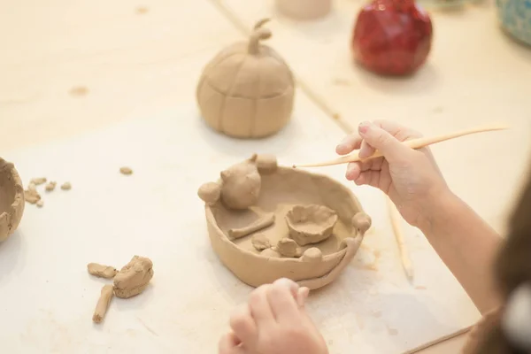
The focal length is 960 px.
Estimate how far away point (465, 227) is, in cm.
69.1
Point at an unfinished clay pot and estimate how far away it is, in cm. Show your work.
Position in the image: (279, 204)
Opposite edges: (211, 242), (362, 211)
Span in the image = √((362 - 211)² + (242 - 211)²) = 154 px
Physical span ≈ 12.3 cm
Depth = focal length × physical span / span in the image = 960 × 12.3 / 154 = 76.7 cm
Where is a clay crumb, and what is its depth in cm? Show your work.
Position in the image: (134, 277)
Opposite edges: (117, 296), (150, 259)
Span in the image = √((150 - 117)² + (296 - 259)²) = 50 px
Physical span ≈ 3.7 cm
Depth = focal length × physical span / span in the image = 960 × 3.7 / 50 = 71.0 cm
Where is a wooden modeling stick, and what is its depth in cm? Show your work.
Position in the image: (408, 143)
Opposite edges: (293, 166), (505, 126)
Span in the image = √((505 - 293)² + (166 - 126)²) = 216 px
Physical span ≈ 16.3 cm
Depth = focal length × physical span / span in the image = 960 × 16.3 / 216 = 72.4 cm
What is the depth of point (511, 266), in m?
0.450
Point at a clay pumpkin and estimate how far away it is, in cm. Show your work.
Position in the image: (247, 88)
Opposite edges: (233, 136), (267, 19)
Span in the image = √((267 - 233)² + (136 - 19)²) = 122 px
Physical span ≈ 11.0 cm
Depth = focal length × physical span / span in the image = 960 × 11.0 / 122 = 86.6 cm
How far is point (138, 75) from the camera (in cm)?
97.4
